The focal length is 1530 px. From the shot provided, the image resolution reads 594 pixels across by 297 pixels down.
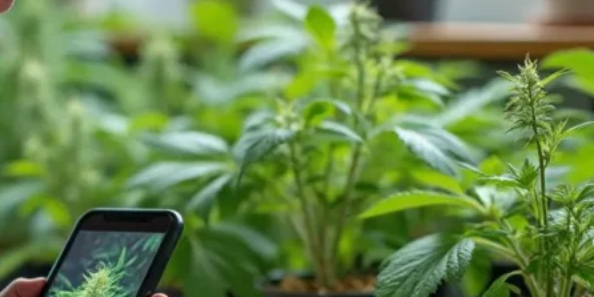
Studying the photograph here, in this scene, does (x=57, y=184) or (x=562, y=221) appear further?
(x=57, y=184)

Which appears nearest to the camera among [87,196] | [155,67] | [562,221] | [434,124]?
[562,221]

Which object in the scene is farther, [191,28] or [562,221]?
[191,28]

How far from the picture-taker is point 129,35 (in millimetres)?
2540

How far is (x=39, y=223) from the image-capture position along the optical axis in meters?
1.81

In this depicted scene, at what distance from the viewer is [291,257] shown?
1629 mm

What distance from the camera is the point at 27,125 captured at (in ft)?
6.41

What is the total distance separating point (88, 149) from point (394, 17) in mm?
556

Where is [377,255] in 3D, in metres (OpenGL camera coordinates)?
(0.08, -0.10, -1.51)

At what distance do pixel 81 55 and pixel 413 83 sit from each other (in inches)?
38.7

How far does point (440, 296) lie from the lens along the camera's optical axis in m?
1.76

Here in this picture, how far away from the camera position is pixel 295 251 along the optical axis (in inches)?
64.4

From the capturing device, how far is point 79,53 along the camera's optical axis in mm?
2346

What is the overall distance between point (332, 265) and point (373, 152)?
13 centimetres

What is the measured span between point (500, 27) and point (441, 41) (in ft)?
0.49

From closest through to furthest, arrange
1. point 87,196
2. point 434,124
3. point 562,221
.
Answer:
point 562,221
point 434,124
point 87,196

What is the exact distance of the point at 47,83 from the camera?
77.7 inches

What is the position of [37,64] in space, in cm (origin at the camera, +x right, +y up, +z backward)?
(-35, 11, -204)

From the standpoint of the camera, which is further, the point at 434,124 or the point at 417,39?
the point at 417,39

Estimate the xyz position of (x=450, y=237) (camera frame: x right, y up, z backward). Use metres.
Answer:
(0.13, -0.08, -1.30)

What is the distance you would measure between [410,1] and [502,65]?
21cm

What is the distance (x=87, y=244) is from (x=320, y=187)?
288 millimetres

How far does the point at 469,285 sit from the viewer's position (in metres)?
1.49
